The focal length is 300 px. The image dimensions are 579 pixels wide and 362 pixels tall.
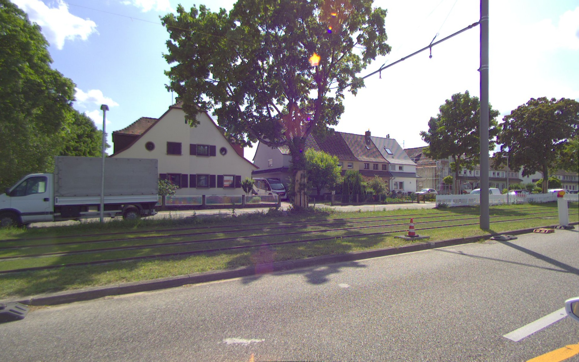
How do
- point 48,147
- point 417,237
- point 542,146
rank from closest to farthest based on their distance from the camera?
point 417,237 → point 48,147 → point 542,146

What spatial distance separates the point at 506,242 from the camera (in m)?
8.47

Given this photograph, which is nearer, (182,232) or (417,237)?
(417,237)

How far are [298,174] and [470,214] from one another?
392 inches

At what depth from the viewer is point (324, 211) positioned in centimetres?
1674

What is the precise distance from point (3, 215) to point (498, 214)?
22938mm

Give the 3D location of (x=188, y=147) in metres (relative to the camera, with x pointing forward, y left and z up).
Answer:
(27.74, 9.65, 3.16)

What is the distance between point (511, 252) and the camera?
7.07 m

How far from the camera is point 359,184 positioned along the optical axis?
30.8 meters

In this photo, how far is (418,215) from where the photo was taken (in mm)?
16064

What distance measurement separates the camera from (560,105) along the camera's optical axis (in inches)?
1273

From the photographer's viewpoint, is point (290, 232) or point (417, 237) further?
point (290, 232)

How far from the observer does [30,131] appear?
16732mm

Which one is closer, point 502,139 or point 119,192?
point 119,192

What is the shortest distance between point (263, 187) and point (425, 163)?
106 ft

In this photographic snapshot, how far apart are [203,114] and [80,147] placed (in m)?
18.8

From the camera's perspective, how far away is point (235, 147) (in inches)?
1174

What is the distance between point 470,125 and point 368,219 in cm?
1572

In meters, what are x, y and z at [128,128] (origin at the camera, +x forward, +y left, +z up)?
(27.17, 14.90, 4.82)

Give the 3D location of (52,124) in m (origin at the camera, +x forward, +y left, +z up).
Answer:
(11.97, 9.65, 2.28)

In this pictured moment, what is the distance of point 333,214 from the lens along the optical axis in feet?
51.9

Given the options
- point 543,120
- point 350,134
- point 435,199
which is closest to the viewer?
point 435,199

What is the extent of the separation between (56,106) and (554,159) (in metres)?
50.1
